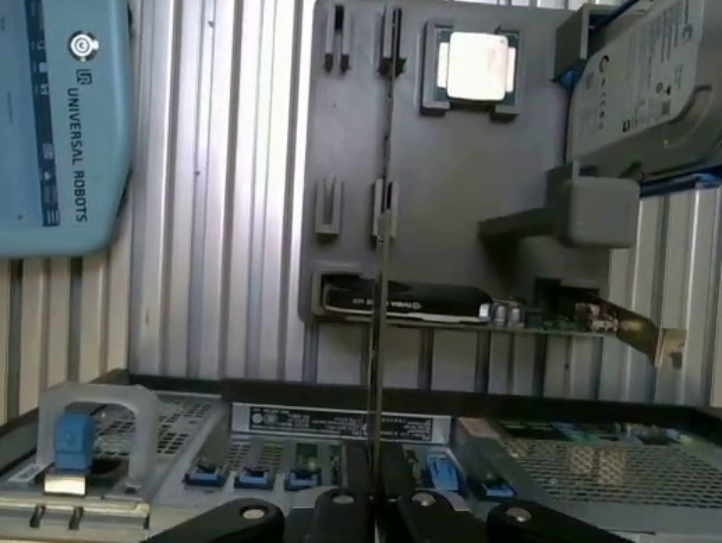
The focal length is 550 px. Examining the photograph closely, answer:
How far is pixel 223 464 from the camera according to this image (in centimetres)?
23.7

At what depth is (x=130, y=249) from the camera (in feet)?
1.179

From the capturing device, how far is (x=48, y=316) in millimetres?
354

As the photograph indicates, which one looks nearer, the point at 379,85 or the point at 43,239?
the point at 43,239

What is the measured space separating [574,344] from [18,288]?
38.3 cm

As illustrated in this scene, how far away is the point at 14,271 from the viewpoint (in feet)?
1.159

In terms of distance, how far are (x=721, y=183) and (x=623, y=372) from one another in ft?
0.622

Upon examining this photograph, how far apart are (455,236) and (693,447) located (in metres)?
0.192

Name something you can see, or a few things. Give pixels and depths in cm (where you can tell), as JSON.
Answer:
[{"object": "ram", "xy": [374, 353]}, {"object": "hard drive", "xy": [666, 60], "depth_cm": 27.3}, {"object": "fixture", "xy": [441, 228], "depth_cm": 36.8}, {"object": "processor", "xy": [475, 63], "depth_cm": 35.5}, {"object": "case", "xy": [304, 418], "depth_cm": 35.3}]

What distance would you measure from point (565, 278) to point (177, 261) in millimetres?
261

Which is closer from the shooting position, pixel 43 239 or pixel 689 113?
pixel 689 113

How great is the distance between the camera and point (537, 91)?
1.223ft

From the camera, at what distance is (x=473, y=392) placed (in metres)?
0.372

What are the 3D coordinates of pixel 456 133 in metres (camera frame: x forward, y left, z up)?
(0.368, -0.062, 0.091)

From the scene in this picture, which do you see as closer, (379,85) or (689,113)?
(689,113)

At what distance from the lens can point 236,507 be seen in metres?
0.099

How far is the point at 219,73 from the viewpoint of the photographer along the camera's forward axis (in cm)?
36.6

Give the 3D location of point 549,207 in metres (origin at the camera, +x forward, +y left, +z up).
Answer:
(0.257, -0.086, 0.029)
